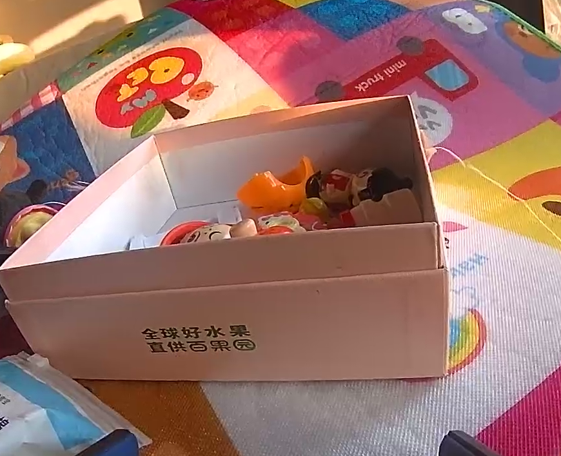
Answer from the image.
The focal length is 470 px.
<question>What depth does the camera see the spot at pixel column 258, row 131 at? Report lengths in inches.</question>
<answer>13.6 in</answer>
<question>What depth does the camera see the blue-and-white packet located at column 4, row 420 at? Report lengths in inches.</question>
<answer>5.6 in</answer>
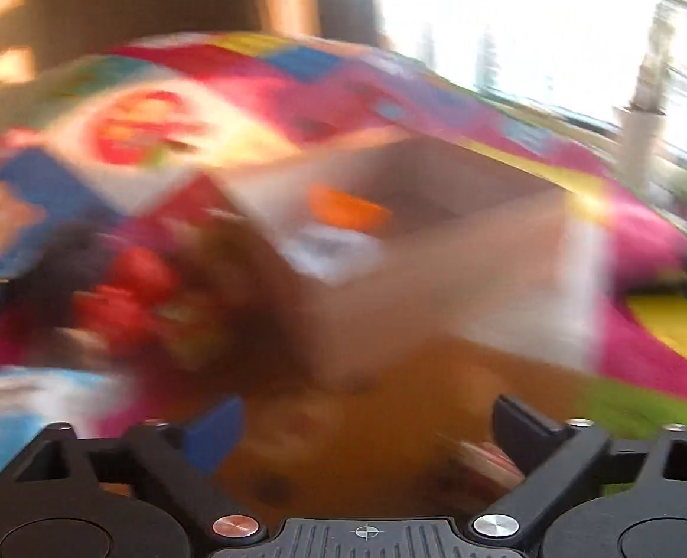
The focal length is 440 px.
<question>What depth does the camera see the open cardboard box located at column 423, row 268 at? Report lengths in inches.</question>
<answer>9.1 in</answer>
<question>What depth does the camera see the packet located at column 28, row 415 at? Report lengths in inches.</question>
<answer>6.3 in</answer>
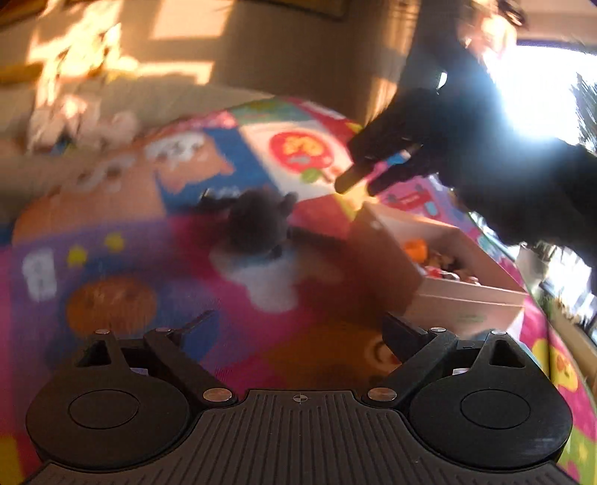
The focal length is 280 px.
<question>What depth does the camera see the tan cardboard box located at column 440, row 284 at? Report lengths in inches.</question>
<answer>9.1 in</answer>
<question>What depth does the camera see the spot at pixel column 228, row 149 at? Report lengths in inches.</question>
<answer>17.1 in</answer>
